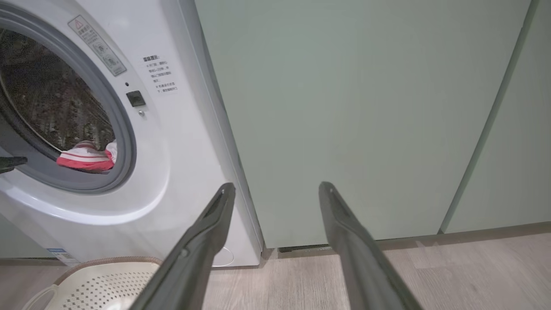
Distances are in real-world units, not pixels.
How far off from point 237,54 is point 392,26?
205mm

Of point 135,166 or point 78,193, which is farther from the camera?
point 78,193

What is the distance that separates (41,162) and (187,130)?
1.329ft

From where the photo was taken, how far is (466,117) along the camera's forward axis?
1.097 ft

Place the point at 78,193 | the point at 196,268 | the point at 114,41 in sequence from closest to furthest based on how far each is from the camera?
1. the point at 196,268
2. the point at 114,41
3. the point at 78,193

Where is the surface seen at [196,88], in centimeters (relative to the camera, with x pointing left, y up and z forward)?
(11.6, 12.4, 30.3)

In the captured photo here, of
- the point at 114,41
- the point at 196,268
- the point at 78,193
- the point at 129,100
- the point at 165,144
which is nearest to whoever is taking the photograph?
the point at 196,268

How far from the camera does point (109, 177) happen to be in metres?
0.424

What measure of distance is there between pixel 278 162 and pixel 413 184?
0.275 m

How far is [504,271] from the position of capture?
497 millimetres

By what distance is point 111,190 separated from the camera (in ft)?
1.488

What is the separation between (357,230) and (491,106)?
0.423 metres

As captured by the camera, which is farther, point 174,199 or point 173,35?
point 174,199

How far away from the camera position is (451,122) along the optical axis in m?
0.340

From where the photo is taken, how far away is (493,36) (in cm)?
26.4

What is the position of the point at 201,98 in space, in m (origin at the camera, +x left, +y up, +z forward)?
(0.111, 0.113, 0.314)

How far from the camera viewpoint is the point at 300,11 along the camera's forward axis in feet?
0.832

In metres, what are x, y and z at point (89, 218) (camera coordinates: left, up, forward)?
(0.448, -0.109, 0.492)

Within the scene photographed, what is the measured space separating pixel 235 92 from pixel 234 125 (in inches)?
2.07

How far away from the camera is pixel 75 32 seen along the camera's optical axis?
272mm

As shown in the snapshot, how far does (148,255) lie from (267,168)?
431 mm

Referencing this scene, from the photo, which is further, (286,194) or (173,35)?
(286,194)

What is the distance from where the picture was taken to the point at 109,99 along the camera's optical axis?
0.328m
